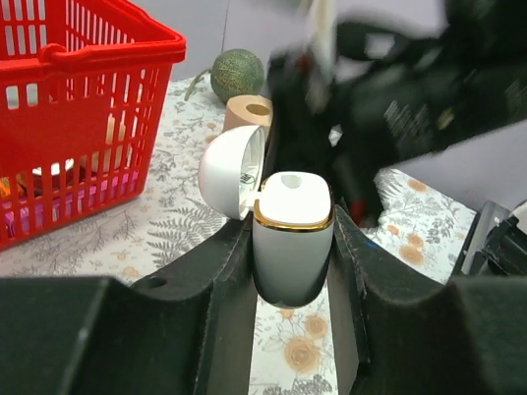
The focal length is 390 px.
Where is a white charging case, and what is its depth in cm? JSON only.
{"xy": [290, 204], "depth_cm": 10.7}
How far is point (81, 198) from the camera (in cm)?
47.3
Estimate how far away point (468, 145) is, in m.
0.780
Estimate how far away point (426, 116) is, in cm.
18.6
